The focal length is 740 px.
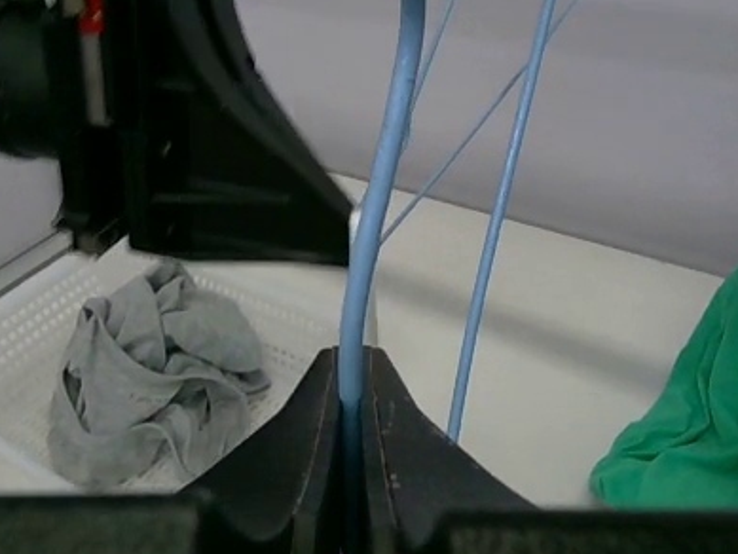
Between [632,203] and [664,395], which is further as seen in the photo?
[632,203]

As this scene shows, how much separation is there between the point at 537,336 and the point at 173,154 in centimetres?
58.2

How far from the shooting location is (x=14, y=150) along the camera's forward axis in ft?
0.850

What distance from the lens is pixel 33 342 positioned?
2.419 ft

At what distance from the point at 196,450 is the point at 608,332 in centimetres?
42.7

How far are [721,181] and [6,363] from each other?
0.765 meters

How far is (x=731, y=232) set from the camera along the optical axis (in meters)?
0.827

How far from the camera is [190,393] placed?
666mm

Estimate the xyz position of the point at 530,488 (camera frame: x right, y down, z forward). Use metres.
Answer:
(0.136, 0.178, 0.623)

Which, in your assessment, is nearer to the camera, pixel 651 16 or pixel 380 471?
pixel 380 471

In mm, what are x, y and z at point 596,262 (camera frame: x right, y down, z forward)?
(264, -16, 864)

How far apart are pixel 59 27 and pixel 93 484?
0.513 m

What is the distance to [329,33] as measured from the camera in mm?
985

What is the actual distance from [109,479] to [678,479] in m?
0.467

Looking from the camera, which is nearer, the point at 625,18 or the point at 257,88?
the point at 257,88

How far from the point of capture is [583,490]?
0.617 meters

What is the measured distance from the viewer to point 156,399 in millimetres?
639

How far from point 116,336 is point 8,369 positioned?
0.527 feet

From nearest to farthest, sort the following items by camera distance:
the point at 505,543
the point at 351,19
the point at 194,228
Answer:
the point at 505,543 → the point at 194,228 → the point at 351,19

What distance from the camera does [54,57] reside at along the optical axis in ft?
0.731

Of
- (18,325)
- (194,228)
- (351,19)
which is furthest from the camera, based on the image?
(351,19)

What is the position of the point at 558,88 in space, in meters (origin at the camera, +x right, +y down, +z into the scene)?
(0.216, -0.215, 0.847)

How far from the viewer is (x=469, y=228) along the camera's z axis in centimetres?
93.9
